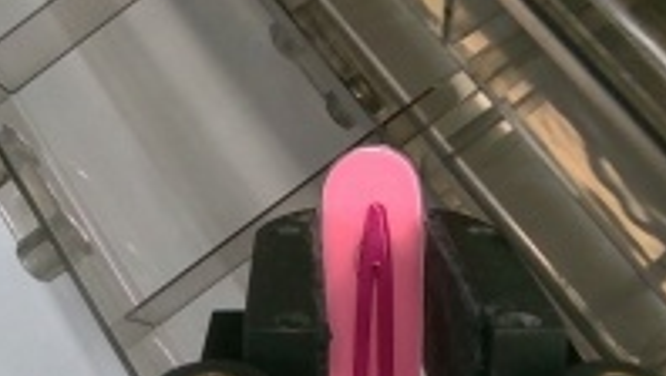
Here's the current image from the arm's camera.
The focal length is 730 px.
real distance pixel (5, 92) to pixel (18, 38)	14 millimeters.
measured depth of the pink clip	96 millimeters.
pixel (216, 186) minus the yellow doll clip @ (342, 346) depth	Can't see any yellow doll clip.
